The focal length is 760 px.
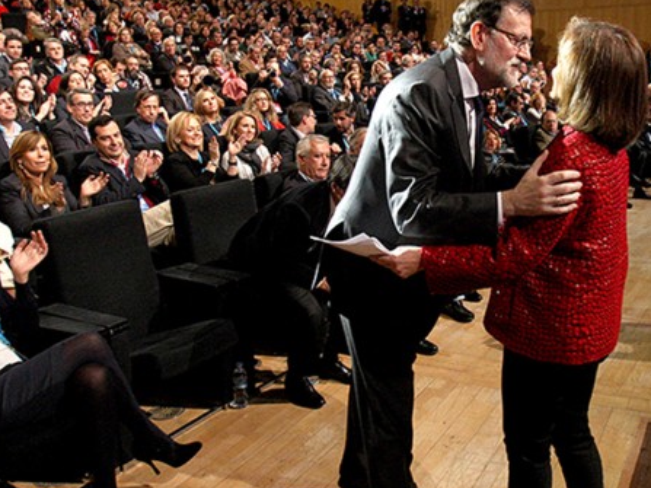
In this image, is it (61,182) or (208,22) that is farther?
(208,22)

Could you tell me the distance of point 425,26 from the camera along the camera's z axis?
13.7 metres

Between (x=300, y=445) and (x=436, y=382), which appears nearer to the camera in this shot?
(x=300, y=445)

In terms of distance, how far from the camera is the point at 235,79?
23.5 ft

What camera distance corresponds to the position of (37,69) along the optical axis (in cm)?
600

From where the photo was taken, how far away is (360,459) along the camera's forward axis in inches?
78.2

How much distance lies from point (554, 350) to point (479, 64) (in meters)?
0.53

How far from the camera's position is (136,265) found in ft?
8.25

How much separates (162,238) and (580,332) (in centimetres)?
202

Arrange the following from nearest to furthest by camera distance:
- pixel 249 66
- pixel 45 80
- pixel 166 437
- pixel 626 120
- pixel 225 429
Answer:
pixel 626 120 → pixel 166 437 → pixel 225 429 → pixel 45 80 → pixel 249 66

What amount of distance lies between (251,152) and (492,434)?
2.27 metres

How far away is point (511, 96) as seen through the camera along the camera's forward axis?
7.75m

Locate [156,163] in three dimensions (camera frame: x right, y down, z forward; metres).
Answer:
(-0.80, -0.38, 3.56)

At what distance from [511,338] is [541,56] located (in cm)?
1193

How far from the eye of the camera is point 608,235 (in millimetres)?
1330

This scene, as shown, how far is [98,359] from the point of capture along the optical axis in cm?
192

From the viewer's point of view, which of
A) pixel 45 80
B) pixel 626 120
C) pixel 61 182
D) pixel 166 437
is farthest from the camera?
pixel 45 80

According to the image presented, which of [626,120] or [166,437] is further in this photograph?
[166,437]

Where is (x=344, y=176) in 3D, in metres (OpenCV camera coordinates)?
(0.06, -0.20, 2.28)

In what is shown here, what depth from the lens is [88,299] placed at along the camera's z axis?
2342 millimetres

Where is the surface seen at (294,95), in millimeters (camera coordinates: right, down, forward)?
(-308, -1491, 7587)

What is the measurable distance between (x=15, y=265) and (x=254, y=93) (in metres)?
3.44

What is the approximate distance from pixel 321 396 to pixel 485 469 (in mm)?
662
